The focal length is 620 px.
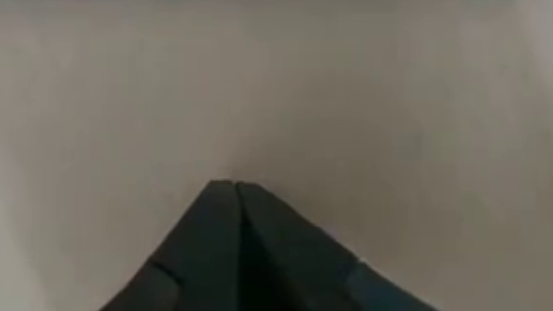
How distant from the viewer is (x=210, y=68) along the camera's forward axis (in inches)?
4.09

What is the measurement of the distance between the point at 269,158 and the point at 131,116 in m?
0.025

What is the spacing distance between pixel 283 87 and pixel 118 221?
0.039 metres

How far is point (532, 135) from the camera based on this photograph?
105 mm

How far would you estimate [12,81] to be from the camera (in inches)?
4.17

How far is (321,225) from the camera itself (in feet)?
0.359

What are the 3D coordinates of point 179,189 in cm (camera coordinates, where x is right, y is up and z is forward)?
(-1.7, -0.6, 10.9)

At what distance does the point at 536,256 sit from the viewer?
10.9 cm

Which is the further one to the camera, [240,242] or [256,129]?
[256,129]

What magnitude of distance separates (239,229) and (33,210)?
50mm

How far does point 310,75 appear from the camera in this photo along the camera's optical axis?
0.104 meters

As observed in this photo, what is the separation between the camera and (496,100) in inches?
4.07

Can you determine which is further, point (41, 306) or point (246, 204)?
point (41, 306)

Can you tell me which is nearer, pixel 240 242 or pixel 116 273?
pixel 240 242

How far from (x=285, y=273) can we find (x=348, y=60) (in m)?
0.043

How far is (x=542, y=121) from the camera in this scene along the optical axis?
4.10 inches

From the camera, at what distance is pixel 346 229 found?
0.110m

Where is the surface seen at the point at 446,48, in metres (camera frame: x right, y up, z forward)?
(0.026, 0.017, 0.102)

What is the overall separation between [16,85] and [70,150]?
1.5 centimetres

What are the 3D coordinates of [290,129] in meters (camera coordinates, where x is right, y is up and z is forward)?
(0.002, 0.005, 0.106)

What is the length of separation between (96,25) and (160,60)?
0.013m
